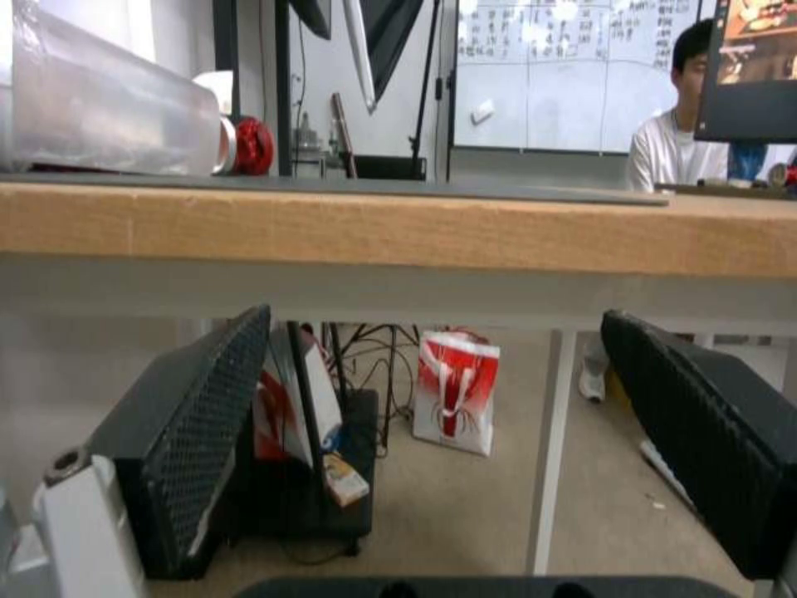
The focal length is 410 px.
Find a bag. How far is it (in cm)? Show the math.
Pixel: (457, 362)
Edge pixels: (417, 388), (493, 394)
Apparent size = √((493 - 417)² + (394 - 388)²) = 76 px
True size ≈ 27.6 cm
Distance from the camera = focal length × true size / apparent size = 410 × 27.6 / 76 = 148.9 cm
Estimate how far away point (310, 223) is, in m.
0.17
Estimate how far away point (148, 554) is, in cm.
7.2
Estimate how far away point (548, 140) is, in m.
2.56
